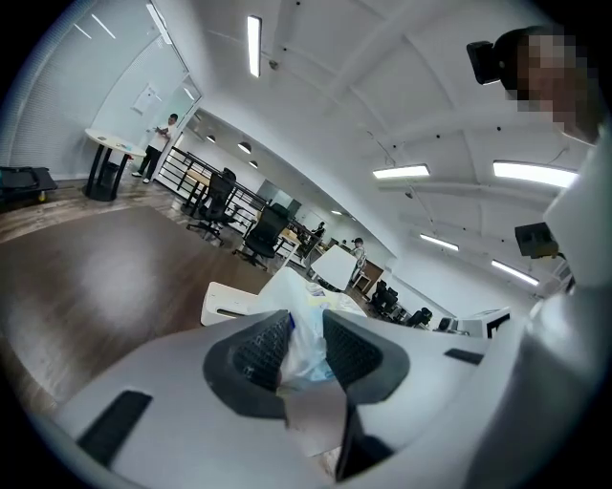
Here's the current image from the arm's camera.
[INFO] distance to pixel (x=293, y=264) minus distance to pixel (x=183, y=265): 3.53 meters
[INFO] distance to pixel (x=433, y=308) minus distance to pixel (x=201, y=215): 1.60 meters
[INFO] distance to pixel (x=309, y=142) minus distance to pixel (x=201, y=201): 1.36 meters
[INFO] pixel (x=183, y=265)–pixel (x=272, y=265) distance: 2.47 meters
[INFO] sensor-to-pixel (x=272, y=265) distance: 2.86 meters
